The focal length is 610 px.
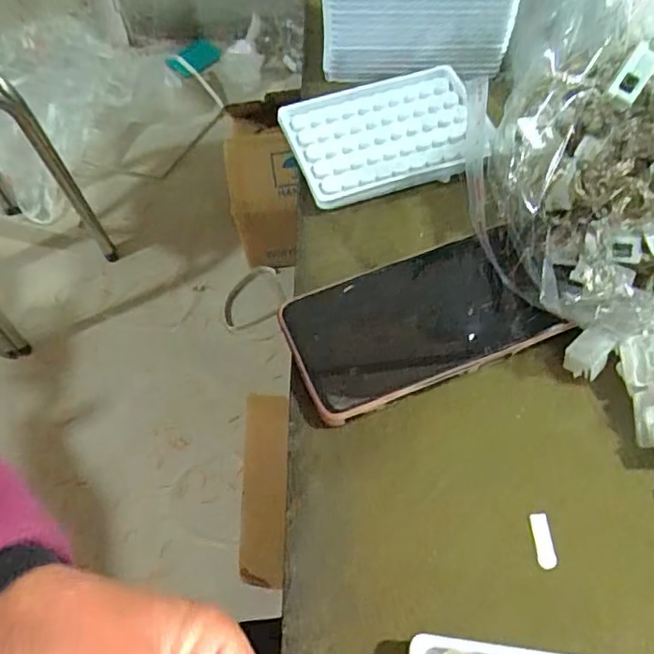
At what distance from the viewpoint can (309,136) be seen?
412 millimetres

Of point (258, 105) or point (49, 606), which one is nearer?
point (49, 606)

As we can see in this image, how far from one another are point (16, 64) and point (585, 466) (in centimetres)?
165.1

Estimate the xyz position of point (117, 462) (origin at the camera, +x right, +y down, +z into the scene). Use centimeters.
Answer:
(-37.3, 24.1, 108.4)

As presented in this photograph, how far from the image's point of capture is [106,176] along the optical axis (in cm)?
143.5

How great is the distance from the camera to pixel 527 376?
12.62 inches

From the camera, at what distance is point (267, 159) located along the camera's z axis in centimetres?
108.5

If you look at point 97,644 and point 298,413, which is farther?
point 298,413

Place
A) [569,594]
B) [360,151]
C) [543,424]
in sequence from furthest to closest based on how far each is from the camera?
1. [360,151]
2. [543,424]
3. [569,594]

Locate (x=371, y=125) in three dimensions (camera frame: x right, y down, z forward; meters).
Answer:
(0.030, -0.137, 0.411)

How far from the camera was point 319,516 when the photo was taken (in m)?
0.285

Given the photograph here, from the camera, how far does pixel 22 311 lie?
1.275 meters

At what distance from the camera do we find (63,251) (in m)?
1.339

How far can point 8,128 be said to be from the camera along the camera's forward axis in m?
1.385

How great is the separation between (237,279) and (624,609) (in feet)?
3.481

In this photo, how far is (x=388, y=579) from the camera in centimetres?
27.1

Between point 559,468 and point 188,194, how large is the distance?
3.861 feet

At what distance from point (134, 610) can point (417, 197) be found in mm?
281

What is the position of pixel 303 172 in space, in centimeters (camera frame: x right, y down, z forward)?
(-1.5, -9.9, 39.0)

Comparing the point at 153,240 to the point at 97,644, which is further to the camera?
the point at 153,240

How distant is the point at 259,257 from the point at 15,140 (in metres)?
0.684

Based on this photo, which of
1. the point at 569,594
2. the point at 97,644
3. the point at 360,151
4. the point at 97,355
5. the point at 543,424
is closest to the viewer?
the point at 97,644

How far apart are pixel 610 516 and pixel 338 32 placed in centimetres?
34.0
